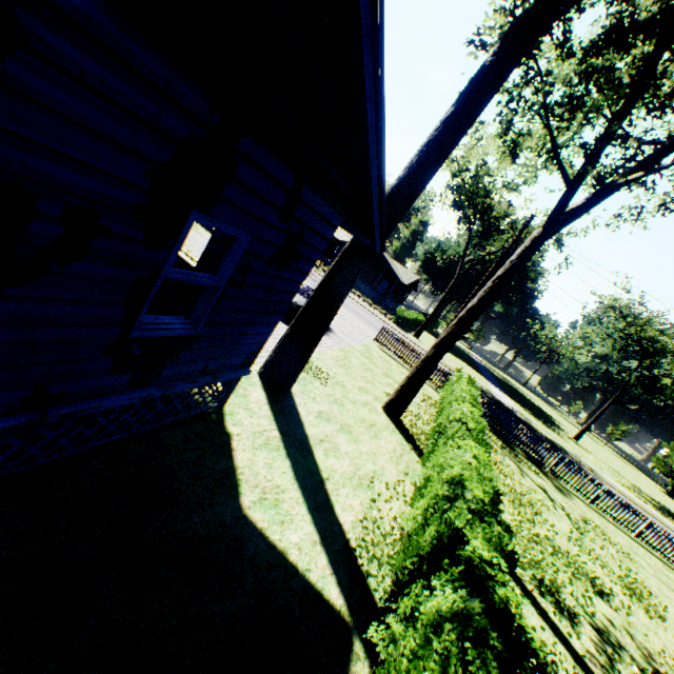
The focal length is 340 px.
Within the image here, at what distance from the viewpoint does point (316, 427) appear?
8.55 meters

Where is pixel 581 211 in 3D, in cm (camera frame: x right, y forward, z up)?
(748, 1030, 385)

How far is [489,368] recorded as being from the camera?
71.3 m

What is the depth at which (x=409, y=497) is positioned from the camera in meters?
8.24

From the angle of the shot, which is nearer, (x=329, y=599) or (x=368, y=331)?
(x=329, y=599)

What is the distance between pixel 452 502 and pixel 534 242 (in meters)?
8.74

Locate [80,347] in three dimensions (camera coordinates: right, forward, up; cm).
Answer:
(-254, 334, -10)

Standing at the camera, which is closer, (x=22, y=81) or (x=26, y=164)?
(x=22, y=81)

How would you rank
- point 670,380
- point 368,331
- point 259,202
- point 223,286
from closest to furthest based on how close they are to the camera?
point 259,202 < point 223,286 < point 368,331 < point 670,380

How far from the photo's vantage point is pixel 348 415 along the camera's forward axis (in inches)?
404

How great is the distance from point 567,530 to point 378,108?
51.8 feet

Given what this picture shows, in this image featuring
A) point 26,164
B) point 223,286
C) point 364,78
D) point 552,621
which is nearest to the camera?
point 26,164

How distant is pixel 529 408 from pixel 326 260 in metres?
41.4

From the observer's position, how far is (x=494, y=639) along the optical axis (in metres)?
3.33

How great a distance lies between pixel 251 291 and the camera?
16.9 feet

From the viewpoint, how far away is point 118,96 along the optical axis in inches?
91.9

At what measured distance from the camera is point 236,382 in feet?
22.2

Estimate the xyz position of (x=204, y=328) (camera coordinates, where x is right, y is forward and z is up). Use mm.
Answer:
(-1877, 4785, 127)

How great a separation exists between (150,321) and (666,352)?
58.8m

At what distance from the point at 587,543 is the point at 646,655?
4.86 metres

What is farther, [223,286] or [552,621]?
[552,621]

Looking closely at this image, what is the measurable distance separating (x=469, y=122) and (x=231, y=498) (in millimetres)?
8817

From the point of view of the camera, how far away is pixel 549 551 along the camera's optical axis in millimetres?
10289
